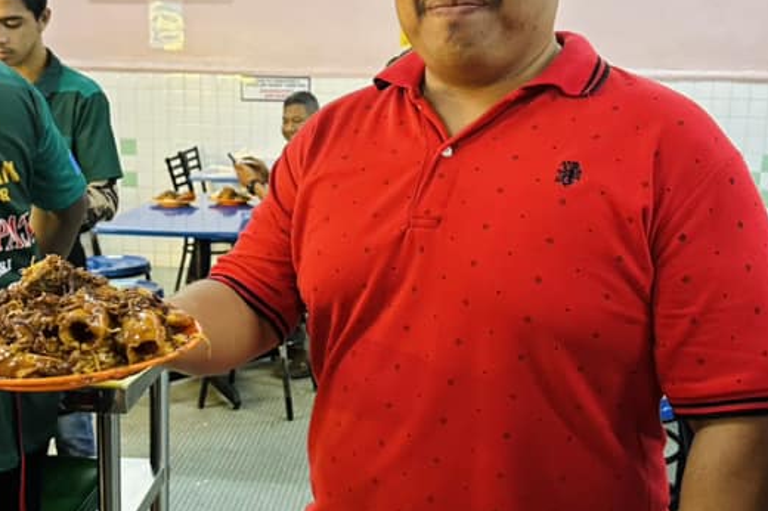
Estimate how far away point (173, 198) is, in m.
4.60
